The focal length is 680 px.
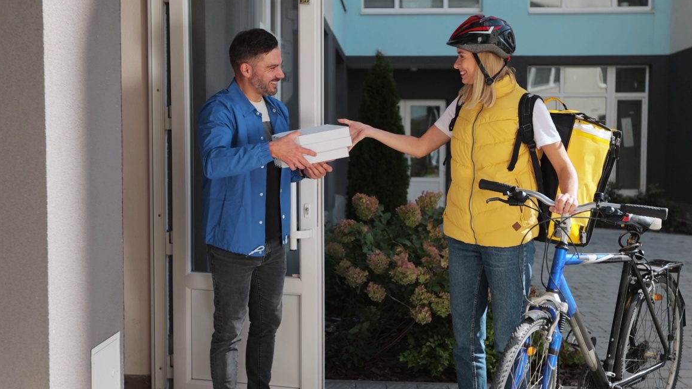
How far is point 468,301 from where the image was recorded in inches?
115

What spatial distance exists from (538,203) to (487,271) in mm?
353

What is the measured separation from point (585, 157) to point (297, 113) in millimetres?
1587

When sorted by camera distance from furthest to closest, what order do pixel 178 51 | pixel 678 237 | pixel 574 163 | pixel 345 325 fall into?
pixel 678 237 → pixel 345 325 → pixel 178 51 → pixel 574 163

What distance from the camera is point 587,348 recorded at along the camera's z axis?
2986 millimetres

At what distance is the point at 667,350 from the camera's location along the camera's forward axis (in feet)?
11.4

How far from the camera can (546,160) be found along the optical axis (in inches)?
111

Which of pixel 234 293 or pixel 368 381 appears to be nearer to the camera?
pixel 234 293

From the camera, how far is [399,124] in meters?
10.2

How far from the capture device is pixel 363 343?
4439mm

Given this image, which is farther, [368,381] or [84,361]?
[368,381]

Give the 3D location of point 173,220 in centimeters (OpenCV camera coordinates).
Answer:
(-95, 14, 374)

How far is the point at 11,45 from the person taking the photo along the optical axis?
5.99ft

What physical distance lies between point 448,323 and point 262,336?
4.74ft

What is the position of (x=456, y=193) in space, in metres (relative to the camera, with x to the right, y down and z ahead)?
(0.47, 0.00, 2.88)

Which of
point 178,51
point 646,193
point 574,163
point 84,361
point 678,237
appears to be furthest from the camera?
point 646,193

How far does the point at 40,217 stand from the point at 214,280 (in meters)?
1.43

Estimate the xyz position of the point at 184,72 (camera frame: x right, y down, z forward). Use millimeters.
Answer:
(-872, -663, 3688)

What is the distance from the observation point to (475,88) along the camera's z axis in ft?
9.14

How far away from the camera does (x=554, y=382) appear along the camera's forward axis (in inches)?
105

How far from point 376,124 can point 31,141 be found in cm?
847

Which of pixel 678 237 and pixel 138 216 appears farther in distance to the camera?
pixel 678 237

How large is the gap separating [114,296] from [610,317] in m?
5.09
